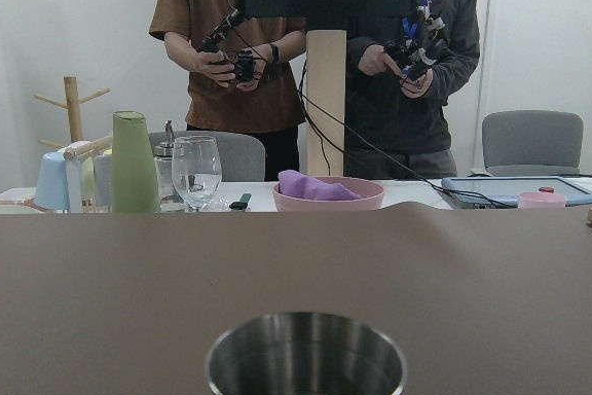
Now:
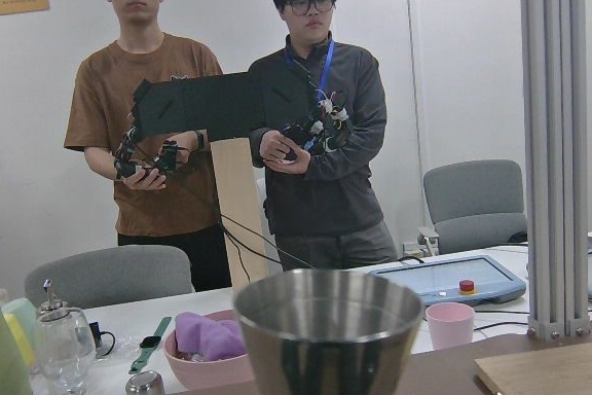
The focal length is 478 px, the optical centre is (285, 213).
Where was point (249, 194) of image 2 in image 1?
[338, 87]
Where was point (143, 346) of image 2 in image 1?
[232, 207]
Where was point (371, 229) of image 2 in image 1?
[439, 154]
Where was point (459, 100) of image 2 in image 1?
[529, 49]
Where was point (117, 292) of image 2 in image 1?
hidden
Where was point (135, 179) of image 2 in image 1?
[220, 67]
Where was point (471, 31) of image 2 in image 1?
out of view
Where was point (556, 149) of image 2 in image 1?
out of view
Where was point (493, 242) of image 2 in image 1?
hidden
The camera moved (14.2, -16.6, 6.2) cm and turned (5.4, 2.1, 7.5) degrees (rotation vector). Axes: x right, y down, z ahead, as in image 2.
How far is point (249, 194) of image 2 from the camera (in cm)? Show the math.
Match in image 1: (338, 87)
Lens distortion: small
Without the rotation = (338, 87) rotated by (-5.4, -2.1, -7.5) degrees = (306, 130)
Shift in y = 130 − 194 = -64 px
Pixels from centre = 130 − 213 = -83 px
Depth = (focal length × move down − pixels from centre × move ahead) / shift = (478 × (-16.6) − (-83) × 6.2) / (-64) = (-7934.8 − (-514.6)) / (-64) = -7420.2 / (-64) = 115.9 cm
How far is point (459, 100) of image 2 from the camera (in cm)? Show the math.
Match in image 1: (529, 49)
Lens distortion: small
Without the rotation = (529, 49) rotated by (-5.4, -2.1, -7.5) degrees = (481, 72)
Shift in y = 72 − 100 = -28 px
Pixels from centre = 72 − 213 = -141 px
Depth = (focal length × move down − pixels from centre × move ahead) / shift = (478 × (-16.6) − (-141) × 6.2) / (-28) = (-7934.8 − (-874.2)) / (-28) = -7060.6 / (-28) = 252.2 cm
